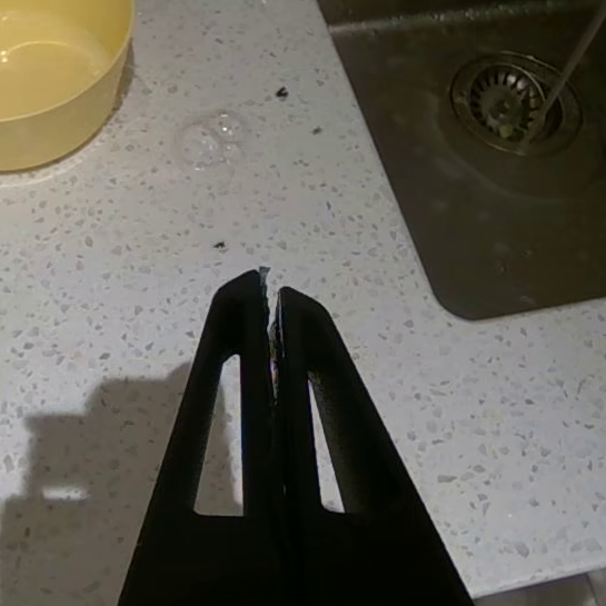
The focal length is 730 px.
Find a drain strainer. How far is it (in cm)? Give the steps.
Pixel: (499, 89)
Opposite edges: (456, 73), (575, 133)
Size in pixels = sqrt((575 - 456)**2 + (133 - 73)**2) = 133 px
Actual size ~ 11.6 cm
Distance = focal length * actual size / size in pixels = 730 * 11.6 / 133 = 63.7 cm
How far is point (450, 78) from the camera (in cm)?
65.9
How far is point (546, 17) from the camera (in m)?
0.69
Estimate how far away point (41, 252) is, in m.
0.31
